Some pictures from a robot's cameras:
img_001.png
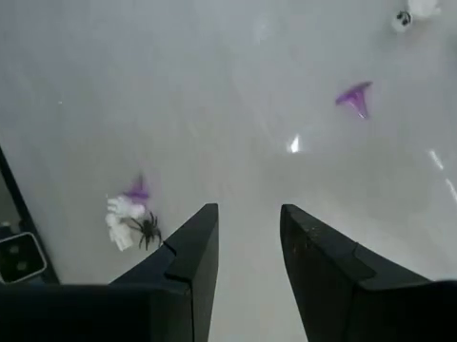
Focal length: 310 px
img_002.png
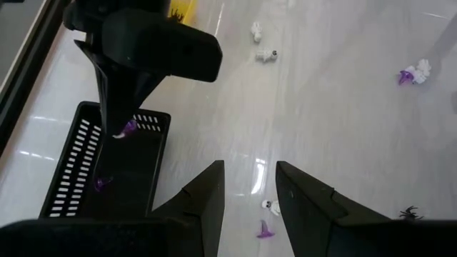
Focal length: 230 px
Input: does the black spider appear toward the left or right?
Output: right
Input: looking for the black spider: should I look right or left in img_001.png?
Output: left
